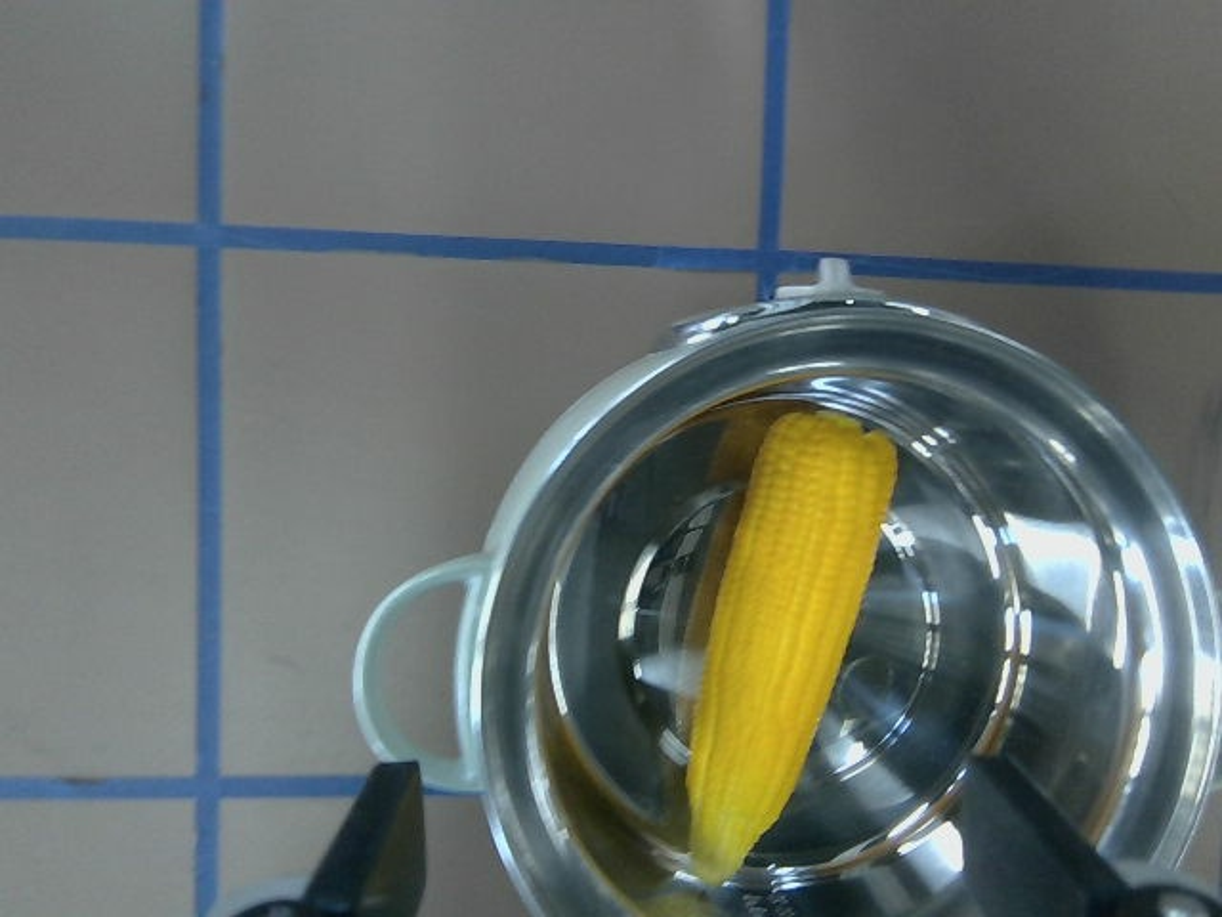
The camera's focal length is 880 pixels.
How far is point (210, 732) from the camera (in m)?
0.381
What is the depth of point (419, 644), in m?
0.389
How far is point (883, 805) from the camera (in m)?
0.361
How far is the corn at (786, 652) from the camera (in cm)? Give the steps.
Real size ≈ 4.8 cm
Edges: (710, 631), (839, 667)
Size in the image = √((839 − 710)² + (667 − 631)²) = 134 px
Depth = focal length × real size / size in the image = 880 × 4.8 / 134 = 31.5 cm
